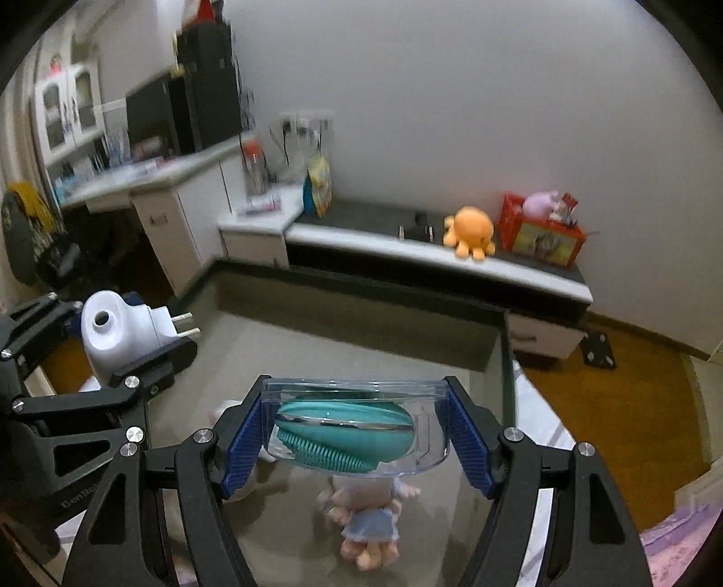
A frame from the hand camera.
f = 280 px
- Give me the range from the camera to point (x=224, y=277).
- About 255 millimetres.
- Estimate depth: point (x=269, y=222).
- About 943 millimetres.
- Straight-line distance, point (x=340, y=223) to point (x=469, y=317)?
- About 870 millimetres.
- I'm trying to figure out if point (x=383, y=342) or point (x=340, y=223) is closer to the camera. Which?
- Point (x=383, y=342).
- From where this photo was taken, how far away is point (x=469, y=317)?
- About 210 millimetres.
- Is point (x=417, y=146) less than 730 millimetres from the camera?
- No.
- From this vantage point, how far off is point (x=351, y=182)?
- About 1107 millimetres.
